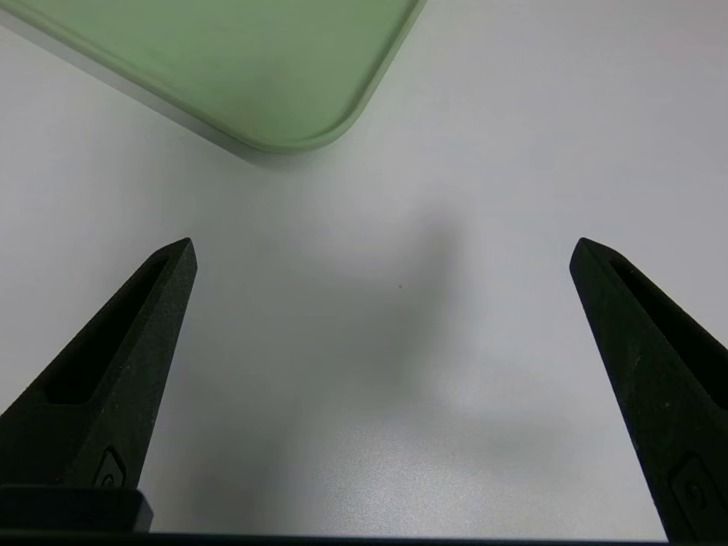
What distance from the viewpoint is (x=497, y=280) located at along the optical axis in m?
0.207

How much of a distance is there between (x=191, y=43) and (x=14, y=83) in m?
0.071

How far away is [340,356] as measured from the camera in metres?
0.190

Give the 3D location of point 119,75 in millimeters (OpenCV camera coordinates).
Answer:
(-99, -80, 193)

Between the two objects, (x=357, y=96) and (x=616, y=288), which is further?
(x=357, y=96)

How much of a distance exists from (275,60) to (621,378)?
0.177 m

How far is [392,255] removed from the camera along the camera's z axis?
0.201m

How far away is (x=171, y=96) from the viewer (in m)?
0.191

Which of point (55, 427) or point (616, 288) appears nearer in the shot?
point (55, 427)

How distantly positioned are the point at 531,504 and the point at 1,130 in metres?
0.251

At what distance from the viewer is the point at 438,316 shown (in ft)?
0.656

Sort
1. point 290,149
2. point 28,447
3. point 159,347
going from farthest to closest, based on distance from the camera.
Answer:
point 290,149 > point 159,347 > point 28,447

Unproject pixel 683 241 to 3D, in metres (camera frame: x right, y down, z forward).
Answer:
(0.143, -0.014, 0.227)

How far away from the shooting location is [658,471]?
0.272 ft

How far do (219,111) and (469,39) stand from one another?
11.7 centimetres

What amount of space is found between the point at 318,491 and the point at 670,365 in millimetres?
136

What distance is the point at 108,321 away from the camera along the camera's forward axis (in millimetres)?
86

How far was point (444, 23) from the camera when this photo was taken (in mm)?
225

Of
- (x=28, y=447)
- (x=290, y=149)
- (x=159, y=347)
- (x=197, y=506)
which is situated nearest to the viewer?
(x=28, y=447)

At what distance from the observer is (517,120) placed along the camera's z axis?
223 millimetres

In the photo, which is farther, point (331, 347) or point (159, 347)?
point (331, 347)

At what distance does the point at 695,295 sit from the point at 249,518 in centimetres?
20.9

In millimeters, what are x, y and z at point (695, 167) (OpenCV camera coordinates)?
(153, -49, 235)
